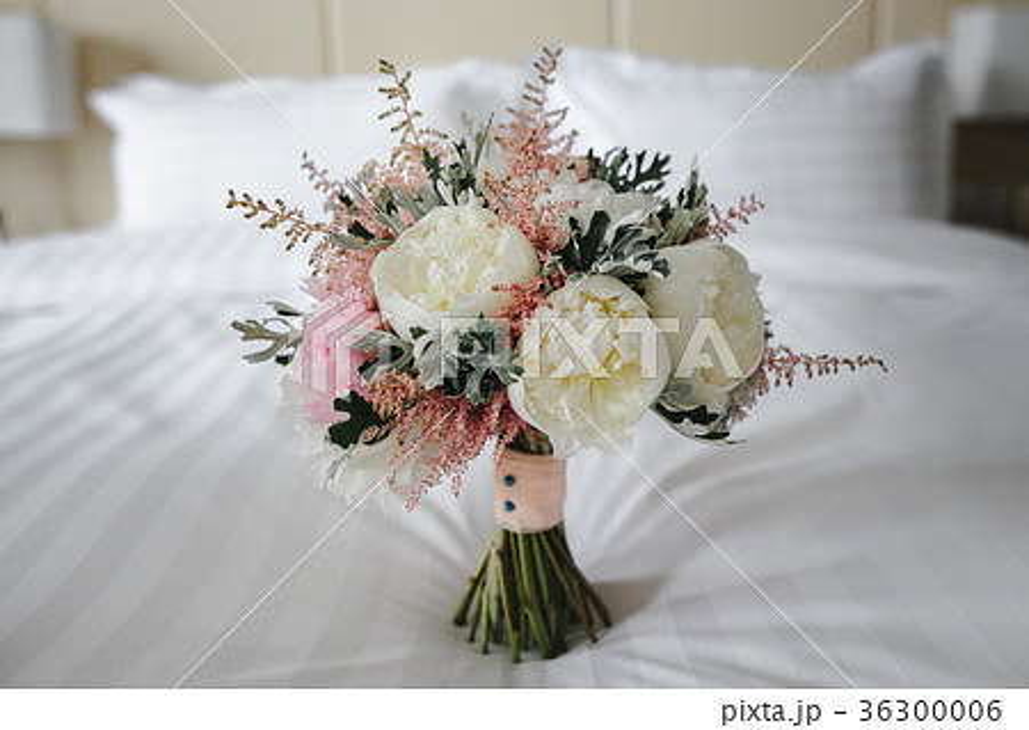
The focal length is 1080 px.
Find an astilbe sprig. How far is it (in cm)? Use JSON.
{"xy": [533, 163], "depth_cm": 59.1}
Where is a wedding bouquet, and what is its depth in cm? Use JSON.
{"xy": [513, 335], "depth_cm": 55.5}
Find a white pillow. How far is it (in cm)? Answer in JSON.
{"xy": [268, 143], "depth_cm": 149.1}
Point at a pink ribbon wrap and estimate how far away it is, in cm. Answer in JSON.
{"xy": [529, 493], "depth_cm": 63.5}
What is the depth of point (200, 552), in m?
0.695
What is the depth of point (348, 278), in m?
0.595
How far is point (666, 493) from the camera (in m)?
0.796
